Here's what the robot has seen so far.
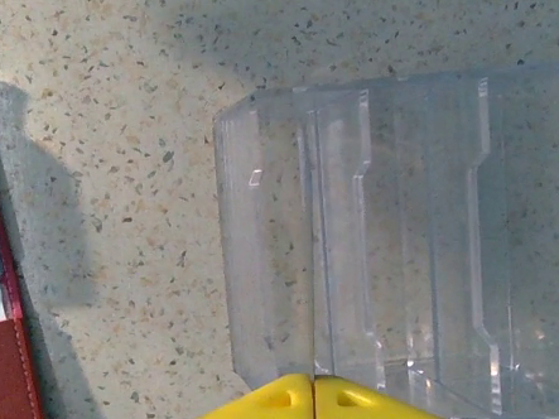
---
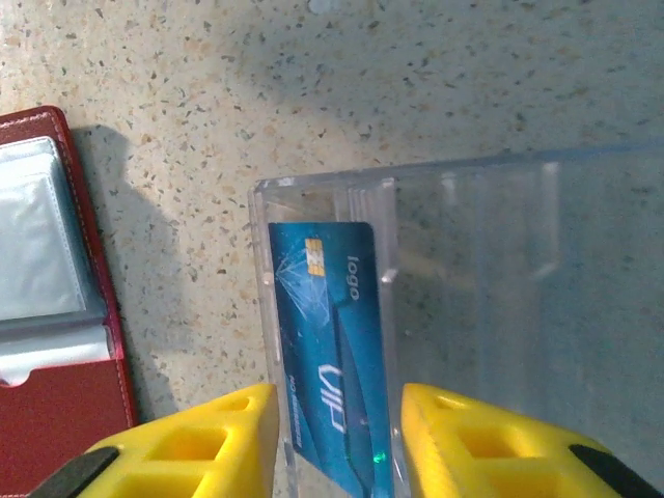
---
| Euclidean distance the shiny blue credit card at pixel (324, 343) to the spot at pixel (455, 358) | 2.1 inches |
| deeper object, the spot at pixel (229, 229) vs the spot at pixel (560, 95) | the spot at pixel (229, 229) |
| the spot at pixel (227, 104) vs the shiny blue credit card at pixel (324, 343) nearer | the shiny blue credit card at pixel (324, 343) |
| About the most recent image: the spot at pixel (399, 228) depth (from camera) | 5.7 inches |
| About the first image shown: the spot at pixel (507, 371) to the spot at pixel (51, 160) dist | 7.9 inches |
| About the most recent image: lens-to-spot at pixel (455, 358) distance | 5.8 inches |
